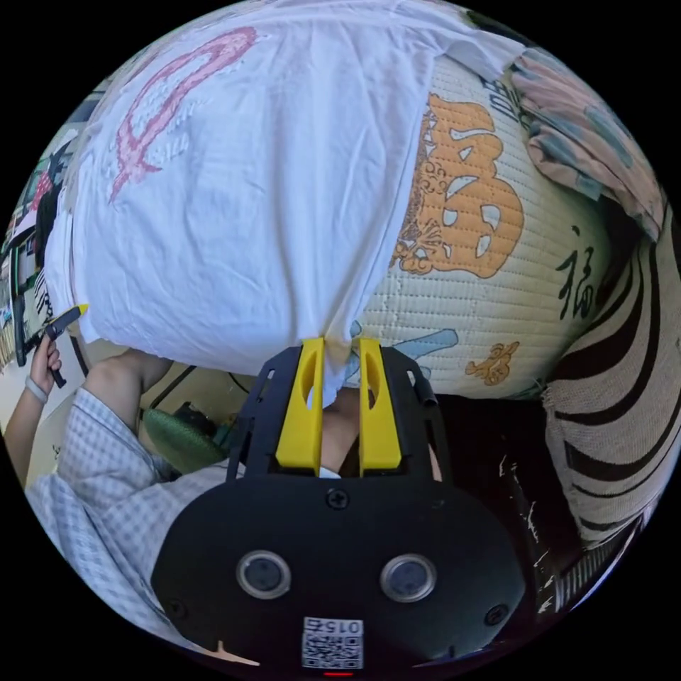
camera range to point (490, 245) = 11.4 cm
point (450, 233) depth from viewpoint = 11.6 cm
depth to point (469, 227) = 11.1 cm
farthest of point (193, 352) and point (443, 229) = Point (193, 352)
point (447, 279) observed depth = 13.0 cm
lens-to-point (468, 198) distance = 10.1 cm
